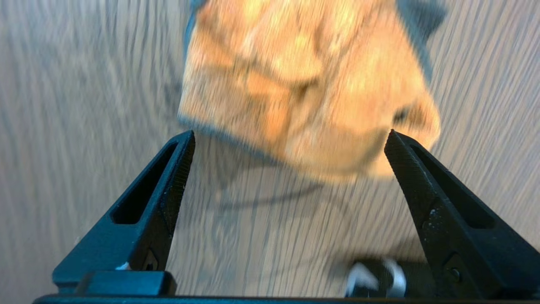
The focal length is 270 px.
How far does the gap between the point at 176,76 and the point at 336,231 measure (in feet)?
0.58

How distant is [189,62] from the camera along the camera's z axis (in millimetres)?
161

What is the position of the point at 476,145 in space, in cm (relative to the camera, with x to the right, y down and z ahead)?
(17.4, -0.6, 22.0)

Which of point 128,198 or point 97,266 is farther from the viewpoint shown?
point 128,198

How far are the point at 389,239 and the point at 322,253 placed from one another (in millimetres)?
63

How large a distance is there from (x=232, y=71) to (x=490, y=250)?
0.14 m

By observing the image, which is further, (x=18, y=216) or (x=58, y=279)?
(x=18, y=216)

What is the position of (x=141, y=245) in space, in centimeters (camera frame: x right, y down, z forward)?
(-3.3, 2.5, 7.1)

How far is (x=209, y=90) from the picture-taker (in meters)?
0.17

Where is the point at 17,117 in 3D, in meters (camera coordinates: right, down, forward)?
(-0.157, -0.022, 0.169)

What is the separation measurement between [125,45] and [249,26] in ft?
0.25

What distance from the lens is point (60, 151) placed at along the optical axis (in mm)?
180

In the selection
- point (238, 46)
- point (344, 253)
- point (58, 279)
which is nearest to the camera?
point (58, 279)

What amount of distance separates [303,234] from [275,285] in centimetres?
6.1

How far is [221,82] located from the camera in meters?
0.17

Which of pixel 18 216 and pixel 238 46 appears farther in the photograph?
pixel 18 216

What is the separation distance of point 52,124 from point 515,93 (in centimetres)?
33.6

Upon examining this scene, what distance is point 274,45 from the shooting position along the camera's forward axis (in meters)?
0.14

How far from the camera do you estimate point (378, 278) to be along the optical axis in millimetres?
223

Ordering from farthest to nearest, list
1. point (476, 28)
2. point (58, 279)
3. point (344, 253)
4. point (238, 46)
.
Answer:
point (344, 253), point (476, 28), point (238, 46), point (58, 279)

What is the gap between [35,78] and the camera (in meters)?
0.16

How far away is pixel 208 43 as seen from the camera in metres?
0.16

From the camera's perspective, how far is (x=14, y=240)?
201 mm
